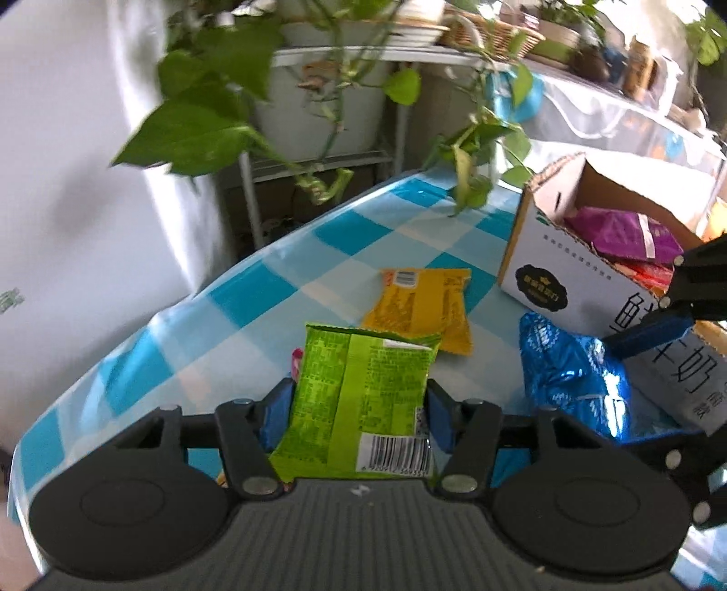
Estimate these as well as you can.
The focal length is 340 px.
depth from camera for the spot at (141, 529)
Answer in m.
About 0.041 meters.

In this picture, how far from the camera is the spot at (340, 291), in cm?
About 24.9 centimeters.

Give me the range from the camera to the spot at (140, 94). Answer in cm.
About 14.5 centimeters.

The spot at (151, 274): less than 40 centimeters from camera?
Yes.

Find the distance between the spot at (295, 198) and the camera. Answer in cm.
About 70.6 centimeters.

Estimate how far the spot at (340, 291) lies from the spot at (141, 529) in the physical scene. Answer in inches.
About 8.5 inches.

